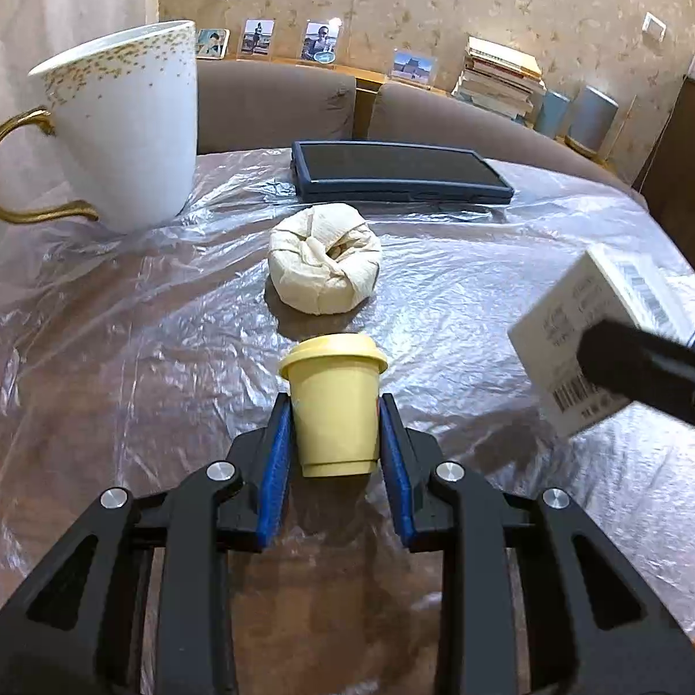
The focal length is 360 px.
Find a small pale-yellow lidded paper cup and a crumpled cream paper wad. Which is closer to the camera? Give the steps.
Small pale-yellow lidded paper cup: pixel (334, 407), depth ≈ 9.9 cm
Crumpled cream paper wad: pixel (325, 266), depth ≈ 14.8 cm
Comparison: 9.9 < 14.8
Answer: small pale-yellow lidded paper cup
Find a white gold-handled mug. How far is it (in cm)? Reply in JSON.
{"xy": [123, 124], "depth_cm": 11.8}
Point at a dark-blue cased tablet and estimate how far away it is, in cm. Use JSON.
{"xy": [395, 171], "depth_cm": 21.5}
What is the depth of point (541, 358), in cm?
10.6
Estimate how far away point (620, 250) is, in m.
0.240
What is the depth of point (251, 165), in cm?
23.2
